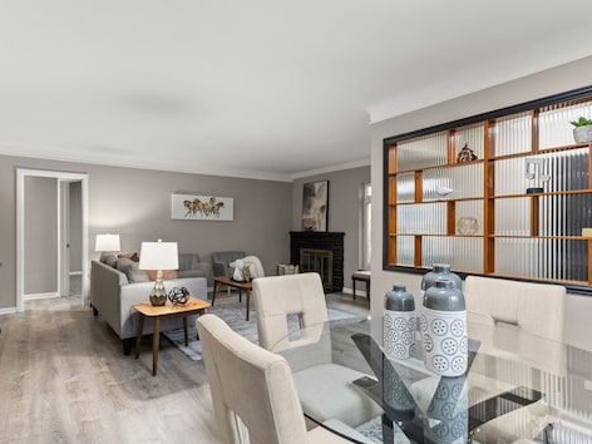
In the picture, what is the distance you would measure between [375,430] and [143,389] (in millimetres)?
2169

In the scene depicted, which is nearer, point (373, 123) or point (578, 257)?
point (578, 257)

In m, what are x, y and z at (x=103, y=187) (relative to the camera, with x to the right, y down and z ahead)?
(-3.06, -0.55, 5.95)

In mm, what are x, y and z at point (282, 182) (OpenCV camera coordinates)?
(-286, -847, 8064)

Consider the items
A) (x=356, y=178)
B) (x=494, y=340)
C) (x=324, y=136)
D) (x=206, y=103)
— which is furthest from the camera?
(x=356, y=178)

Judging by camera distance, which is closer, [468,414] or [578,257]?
[468,414]

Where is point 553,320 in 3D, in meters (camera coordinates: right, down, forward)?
(1.30, 0.50, 1.89)

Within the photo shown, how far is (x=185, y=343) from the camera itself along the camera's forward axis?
3.77 metres

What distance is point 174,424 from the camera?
227 centimetres

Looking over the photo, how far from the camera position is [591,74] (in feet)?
7.51

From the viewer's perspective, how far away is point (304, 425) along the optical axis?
78 cm

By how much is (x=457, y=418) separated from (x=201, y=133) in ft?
13.9

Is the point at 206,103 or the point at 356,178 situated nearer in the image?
the point at 206,103

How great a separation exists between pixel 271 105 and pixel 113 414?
2806mm

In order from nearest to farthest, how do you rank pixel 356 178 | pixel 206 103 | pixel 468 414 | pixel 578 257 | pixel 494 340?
pixel 468 414
pixel 494 340
pixel 578 257
pixel 206 103
pixel 356 178

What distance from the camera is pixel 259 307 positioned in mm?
2030

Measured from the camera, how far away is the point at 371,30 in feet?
7.33

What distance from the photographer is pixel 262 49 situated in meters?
2.45

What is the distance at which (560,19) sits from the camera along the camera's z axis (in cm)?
211

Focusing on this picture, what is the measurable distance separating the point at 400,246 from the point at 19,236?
16.6 ft

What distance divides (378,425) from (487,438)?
0.33 m

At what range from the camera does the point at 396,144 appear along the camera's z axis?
3.56m

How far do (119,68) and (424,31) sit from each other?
2.10 meters
